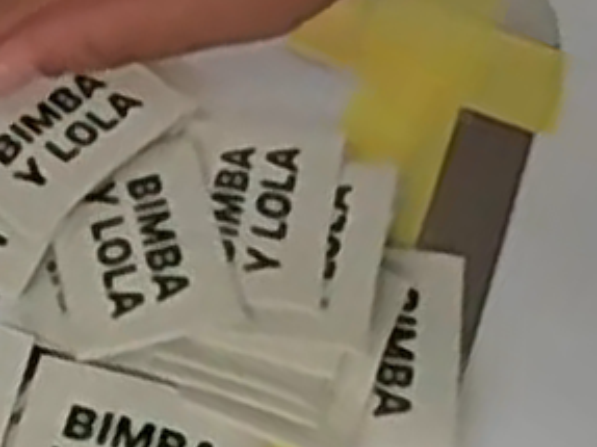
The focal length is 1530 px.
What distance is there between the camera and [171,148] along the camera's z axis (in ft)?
1.083

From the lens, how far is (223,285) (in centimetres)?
31.1

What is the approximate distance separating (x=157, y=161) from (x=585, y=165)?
0.098 m

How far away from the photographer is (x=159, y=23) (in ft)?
0.931

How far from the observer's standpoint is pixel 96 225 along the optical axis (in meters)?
0.319

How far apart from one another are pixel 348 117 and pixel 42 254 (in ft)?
0.257

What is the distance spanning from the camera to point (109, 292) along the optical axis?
311 millimetres

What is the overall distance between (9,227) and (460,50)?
0.379 feet

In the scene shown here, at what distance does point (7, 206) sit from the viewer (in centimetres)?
31.9

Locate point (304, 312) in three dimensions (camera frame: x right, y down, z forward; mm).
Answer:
(1, 18, 309)

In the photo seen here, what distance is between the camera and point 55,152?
12.78 inches

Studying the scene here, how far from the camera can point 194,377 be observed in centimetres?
30.5

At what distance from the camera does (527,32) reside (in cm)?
37.0

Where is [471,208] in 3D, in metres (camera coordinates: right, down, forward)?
(0.037, -0.003, 0.340)

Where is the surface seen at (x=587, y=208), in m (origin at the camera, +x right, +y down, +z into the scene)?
(0.063, -0.004, 0.355)
